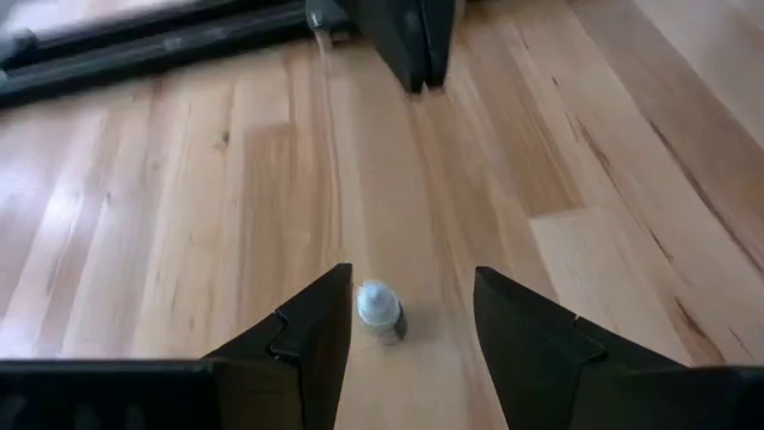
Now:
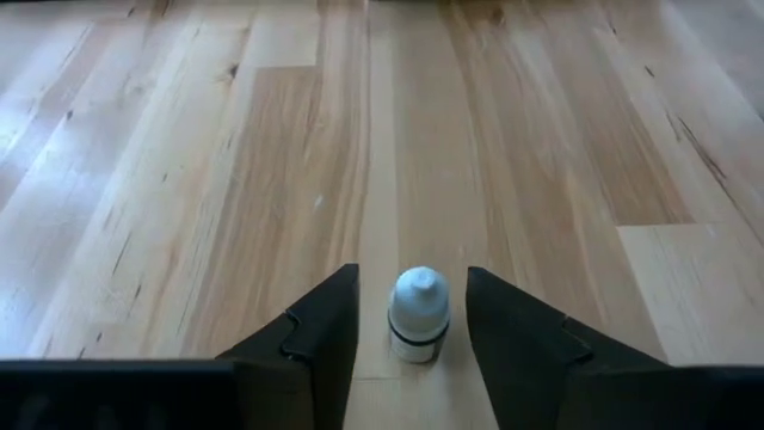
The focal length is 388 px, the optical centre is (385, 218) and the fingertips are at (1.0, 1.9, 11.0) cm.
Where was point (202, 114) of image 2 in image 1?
[209, 179]
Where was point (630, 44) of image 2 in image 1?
[540, 57]
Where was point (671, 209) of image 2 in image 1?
[569, 198]
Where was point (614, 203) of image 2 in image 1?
[526, 200]
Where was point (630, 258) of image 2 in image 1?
[539, 244]
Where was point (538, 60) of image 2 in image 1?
[466, 85]
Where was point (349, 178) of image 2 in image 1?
[327, 215]
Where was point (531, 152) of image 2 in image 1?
[463, 167]
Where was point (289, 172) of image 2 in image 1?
[283, 218]
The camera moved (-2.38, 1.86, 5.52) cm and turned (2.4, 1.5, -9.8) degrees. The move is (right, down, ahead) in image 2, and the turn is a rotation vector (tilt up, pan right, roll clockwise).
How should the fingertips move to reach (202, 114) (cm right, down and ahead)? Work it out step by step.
Match in image 1: (209, 179)
Lens distortion: small
With the camera's turn undone = (209, 179) rotated by (-2.4, -1.5, 9.8) degrees = (205, 164)
Shift in y = 164 − 114 = 50 px
Pixels from centre = 164 − 218 = -54 px
Depth = (focal length × move down − pixels from centre × move ahead) ÷ shift = (388 × 1.86 − (-54) × 5.52) ÷ 50 = (721.68 − (-298.08)) ÷ 50 = 1019.76 ÷ 50 = 20.4 cm
Right of the camera = (x − centre x) × depth ÷ focal length = (202 − 385) × 20.4 ÷ 388 = -9.6 cm
Down from the camera = (y − centre y) × depth ÷ focal length = (114 − 218) × 20.4 ÷ 388 = -5.5 cm
Offset = (right, down, depth) − fingertips = (-9.6, -5.5, 20.4) − (1.0, 1.9, 11.0) = (-10.6, -7.4, 9.4) cm
Would closing now pinch that exact spot? no
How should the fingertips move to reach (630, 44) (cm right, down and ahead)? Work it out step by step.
Match in image 1: (540, 57)
Lens distortion: small
With the camera's turn undone = (540, 57) rotated by (-2.4, -1.5, 9.8) degrees = (549, 104)
Shift in x = 549 − 630 = -81 px
Pixels from centre = 549 − 385 = 164 px
Depth = (focal length × move right − pixels from centre × move ahead) ÷ shift = (388 × (-2.38) − 164 × 5.52) ÷ (-81) = (-923.44 − 905.28) ÷ (-81) = -1828.72 ÷ (-81) = 22.6 cm
Right of the camera ≈ 14.5 cm
Down from the camera ≈ -10.3 cm
Offset = (right, down, depth) − fingertips = (14.5, -10.3, 22.6) − (1.0, 1.9, 11.0) = (13.5, -12.2, 11.6) cm
Would closing now pinch that exact spot? no
